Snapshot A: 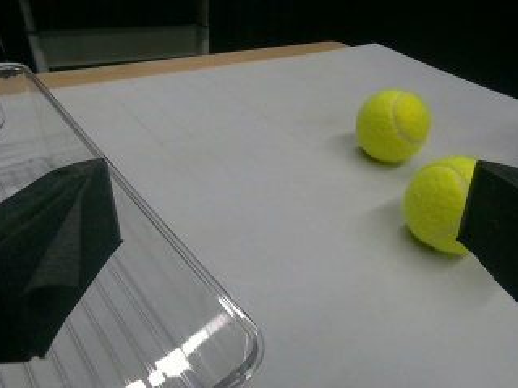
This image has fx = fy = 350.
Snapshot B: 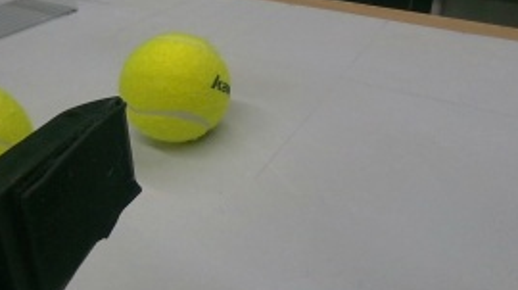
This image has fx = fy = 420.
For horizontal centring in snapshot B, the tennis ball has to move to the right.
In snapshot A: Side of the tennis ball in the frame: right.
